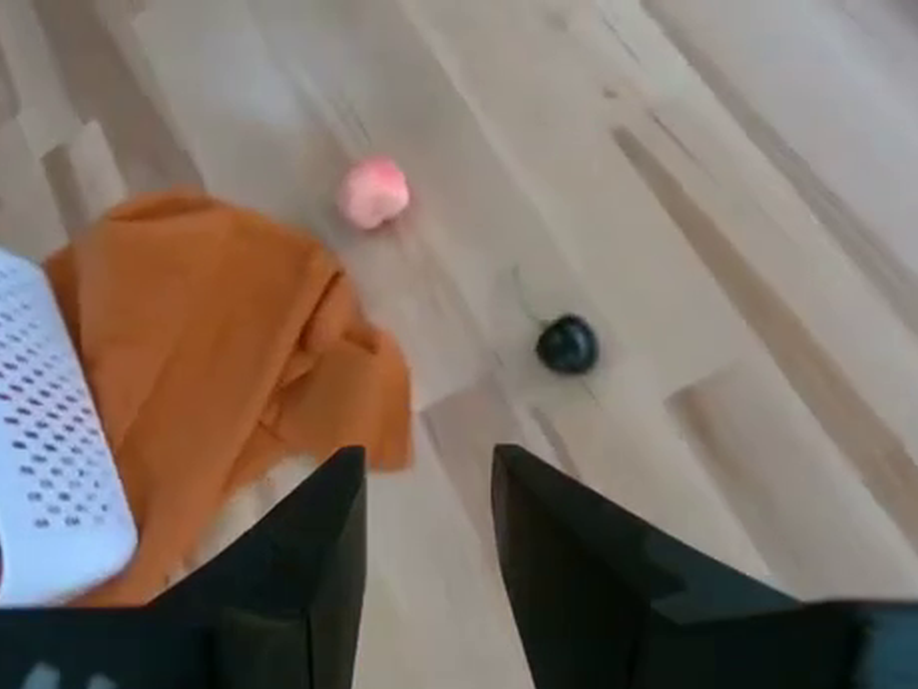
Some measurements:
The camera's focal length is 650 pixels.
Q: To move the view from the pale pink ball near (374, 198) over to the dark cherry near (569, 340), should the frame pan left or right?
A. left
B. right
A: B
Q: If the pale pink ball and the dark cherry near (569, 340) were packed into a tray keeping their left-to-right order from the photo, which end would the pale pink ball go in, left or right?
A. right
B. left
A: B
